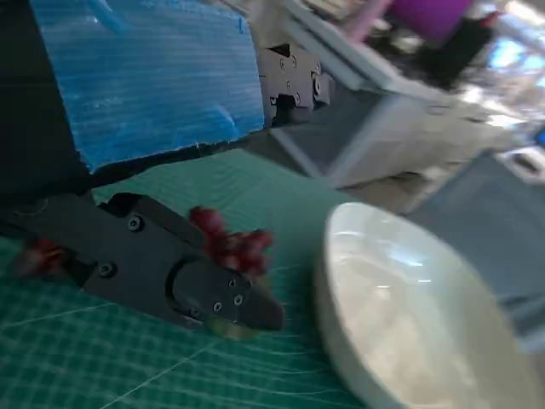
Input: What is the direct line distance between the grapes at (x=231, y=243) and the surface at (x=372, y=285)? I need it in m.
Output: That's roughly 0.21 meters.
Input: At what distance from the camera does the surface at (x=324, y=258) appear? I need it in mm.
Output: Around 289 millimeters.
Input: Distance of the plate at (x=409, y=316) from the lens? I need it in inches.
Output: I'd say 15 inches.
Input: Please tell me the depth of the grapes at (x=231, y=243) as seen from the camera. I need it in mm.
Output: I'd say 255 millimeters.
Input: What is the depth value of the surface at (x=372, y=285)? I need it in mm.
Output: It's 393 millimeters away.
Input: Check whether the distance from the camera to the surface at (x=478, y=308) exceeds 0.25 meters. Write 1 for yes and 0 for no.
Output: 1
